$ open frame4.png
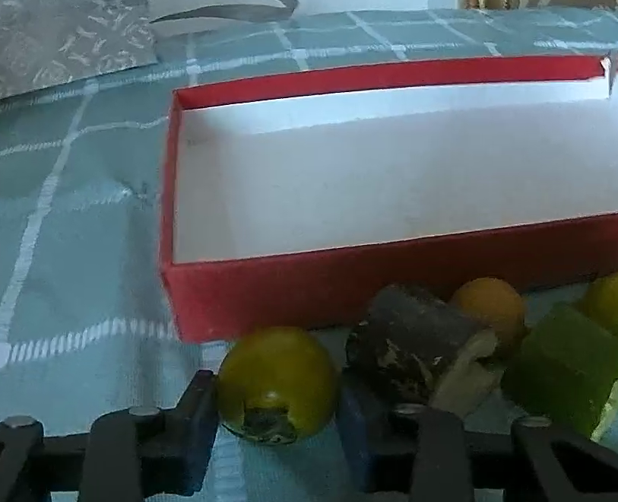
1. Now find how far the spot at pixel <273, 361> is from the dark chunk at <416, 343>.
I'd say 4.1 centimetres.
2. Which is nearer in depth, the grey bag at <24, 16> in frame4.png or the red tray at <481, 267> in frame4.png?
Should be the red tray.
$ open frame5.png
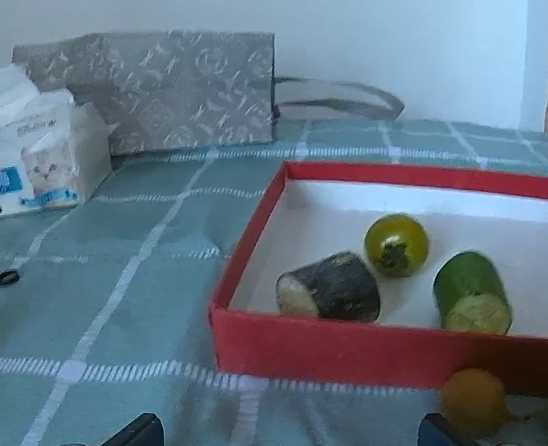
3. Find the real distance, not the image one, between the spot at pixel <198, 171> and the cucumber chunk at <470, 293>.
Around 30.9 centimetres, point to point.
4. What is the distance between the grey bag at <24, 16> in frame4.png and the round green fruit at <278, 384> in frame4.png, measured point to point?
Approximately 43.5 centimetres.
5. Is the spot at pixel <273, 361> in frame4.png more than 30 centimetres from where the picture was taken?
no
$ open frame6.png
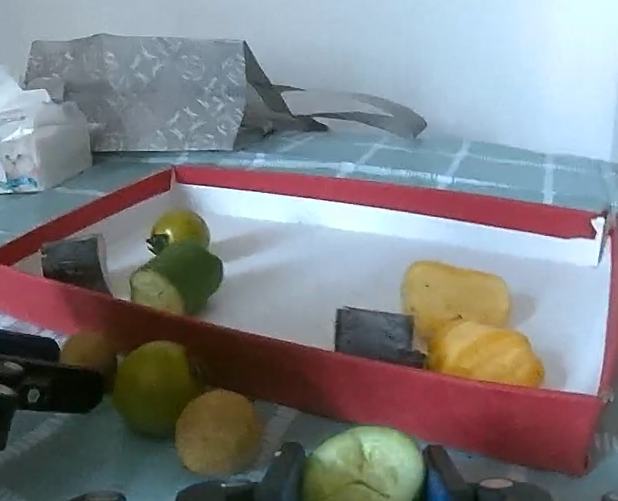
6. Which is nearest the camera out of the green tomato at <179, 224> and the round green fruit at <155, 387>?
That's the round green fruit.
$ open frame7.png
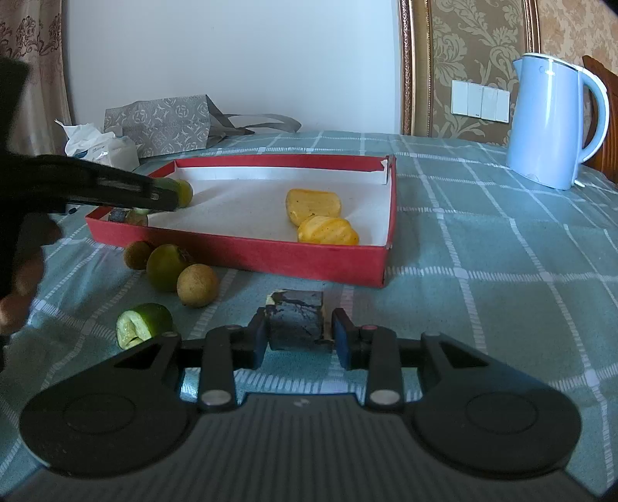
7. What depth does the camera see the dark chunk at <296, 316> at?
Somewhere near 12.9 centimetres.
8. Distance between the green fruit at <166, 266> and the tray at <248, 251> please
Close to 6.2 centimetres.
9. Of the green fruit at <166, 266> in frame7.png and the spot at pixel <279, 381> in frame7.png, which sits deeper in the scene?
The green fruit at <166, 266> in frame7.png is further away.
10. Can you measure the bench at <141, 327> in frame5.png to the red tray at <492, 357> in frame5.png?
Around 16.5 centimetres.
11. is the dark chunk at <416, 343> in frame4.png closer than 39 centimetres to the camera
yes
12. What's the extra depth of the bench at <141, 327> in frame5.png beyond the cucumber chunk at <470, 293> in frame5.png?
Around 4.1 centimetres deeper.
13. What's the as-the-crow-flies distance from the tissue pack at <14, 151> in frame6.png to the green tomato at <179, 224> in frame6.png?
It comes to 29.5 centimetres.
